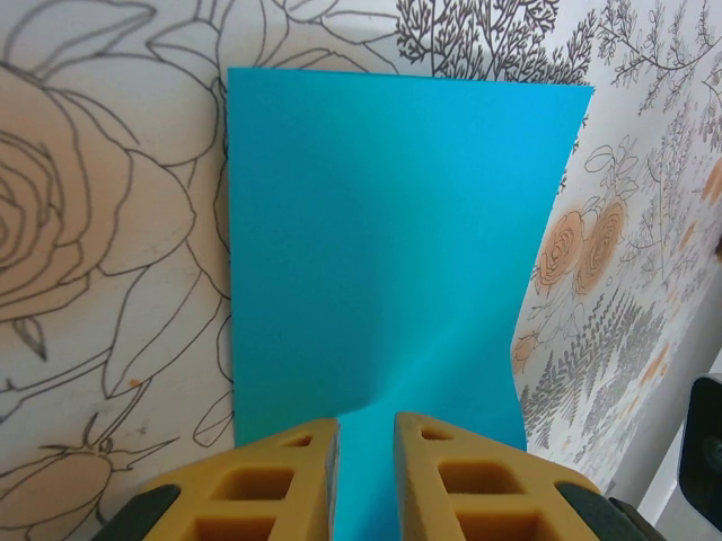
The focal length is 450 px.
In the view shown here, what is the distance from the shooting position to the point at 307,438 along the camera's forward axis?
0.080 m

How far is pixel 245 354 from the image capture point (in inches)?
2.72

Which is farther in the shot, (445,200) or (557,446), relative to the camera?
(557,446)

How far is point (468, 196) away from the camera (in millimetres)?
93

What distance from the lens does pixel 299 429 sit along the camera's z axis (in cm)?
8.2

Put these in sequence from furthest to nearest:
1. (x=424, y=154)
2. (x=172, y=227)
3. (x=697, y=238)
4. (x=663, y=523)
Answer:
1. (x=663, y=523)
2. (x=697, y=238)
3. (x=424, y=154)
4. (x=172, y=227)

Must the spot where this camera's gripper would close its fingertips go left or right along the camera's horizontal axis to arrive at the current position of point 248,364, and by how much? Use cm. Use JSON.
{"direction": "left", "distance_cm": 1.9}

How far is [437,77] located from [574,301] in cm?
13.3

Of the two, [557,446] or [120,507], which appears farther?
[557,446]

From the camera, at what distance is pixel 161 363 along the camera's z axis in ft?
0.198

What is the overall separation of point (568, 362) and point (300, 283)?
0.177 m

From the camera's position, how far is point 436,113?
0.077 meters

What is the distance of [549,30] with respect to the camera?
0.094 meters

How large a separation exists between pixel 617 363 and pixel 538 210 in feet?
0.751

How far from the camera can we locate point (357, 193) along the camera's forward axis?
71 mm

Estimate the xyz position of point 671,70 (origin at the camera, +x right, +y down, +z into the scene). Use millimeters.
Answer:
(111, -70, 154)

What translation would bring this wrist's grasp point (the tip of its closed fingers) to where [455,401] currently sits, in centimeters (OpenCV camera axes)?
(2.7, 0.4, 3.7)

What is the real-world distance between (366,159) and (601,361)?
0.804 ft

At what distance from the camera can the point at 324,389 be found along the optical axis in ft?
0.279

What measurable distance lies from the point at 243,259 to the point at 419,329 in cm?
5.1

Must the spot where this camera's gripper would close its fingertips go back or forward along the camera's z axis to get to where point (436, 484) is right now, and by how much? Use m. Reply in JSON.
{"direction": "back", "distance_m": 0.030}

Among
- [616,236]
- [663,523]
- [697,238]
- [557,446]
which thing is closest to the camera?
[616,236]

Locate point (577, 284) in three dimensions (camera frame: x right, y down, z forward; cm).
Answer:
(8.6, 0.5, 17.1)

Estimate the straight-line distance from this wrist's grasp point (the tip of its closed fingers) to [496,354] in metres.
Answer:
0.061

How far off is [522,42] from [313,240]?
6.1 cm

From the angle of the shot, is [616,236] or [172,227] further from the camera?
[616,236]

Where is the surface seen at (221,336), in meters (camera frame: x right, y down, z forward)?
(-0.020, 0.010, 0.066)
